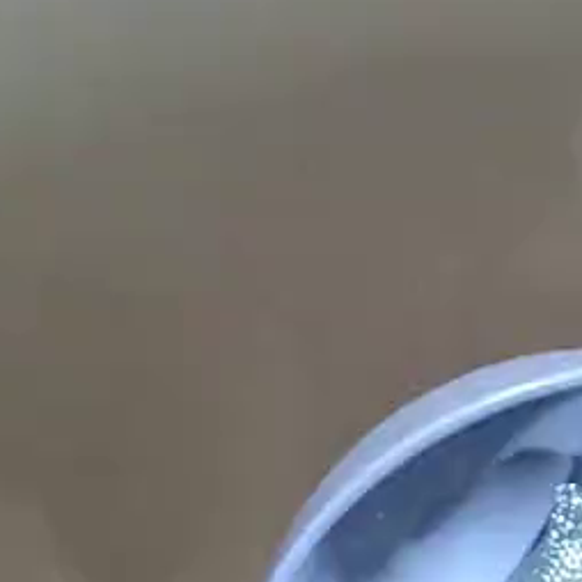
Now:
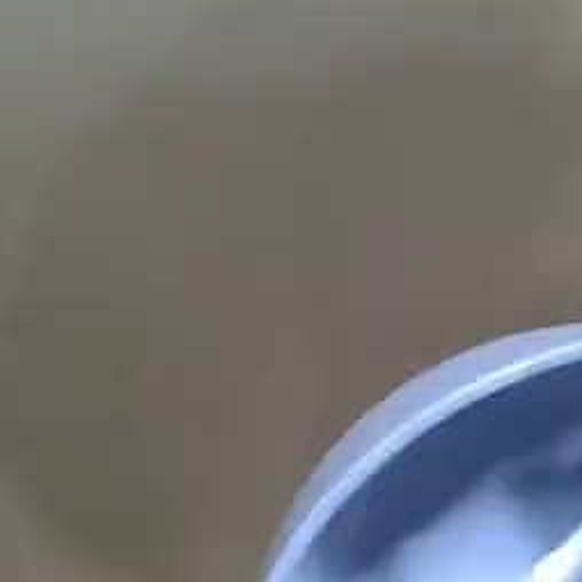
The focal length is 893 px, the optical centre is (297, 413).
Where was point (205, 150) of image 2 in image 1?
[204, 90]
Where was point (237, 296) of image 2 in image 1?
[240, 247]
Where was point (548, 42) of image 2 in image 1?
out of view
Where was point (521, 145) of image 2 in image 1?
[540, 83]
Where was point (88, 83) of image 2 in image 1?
[79, 19]
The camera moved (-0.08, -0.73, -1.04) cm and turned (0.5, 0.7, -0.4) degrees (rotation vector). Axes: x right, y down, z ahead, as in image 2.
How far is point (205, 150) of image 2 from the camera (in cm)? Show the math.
Same point in image 1: (204, 90)
Lens distortion: small
Without the rotation = (204, 90) rotated by (-0.5, -0.7, 0.4) degrees = (195, 98)
Shift in y = 98 - 150 = -52 px
Pixels from centre = 98 - 413 = -315 px
Depth = (focal length × move down - pixels from centre × move ahead) / shift = (893 × (-0.73) - (-315) × (-1.04)) / (-52) = (-651.89 - 327.6) / (-52) = -979.49 / (-52) = 18.8 cm
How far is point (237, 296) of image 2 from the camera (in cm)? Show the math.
Same point in image 1: (240, 247)
Lens distortion: small
Without the rotation = (240, 247) rotated by (-0.5, -0.7, 0.4) degrees = (230, 254)
Shift in y = 254 - 296 = -42 px
Pixels from centre = 254 - 413 = -159 px
Depth = (focal length × move down - pixels from centre × move ahead) / shift = (893 × (-0.73) - (-159) × (-1.04)) / (-42) = (-651.89 - 165.36) / (-42) = -817.25 / (-42) = 19.5 cm
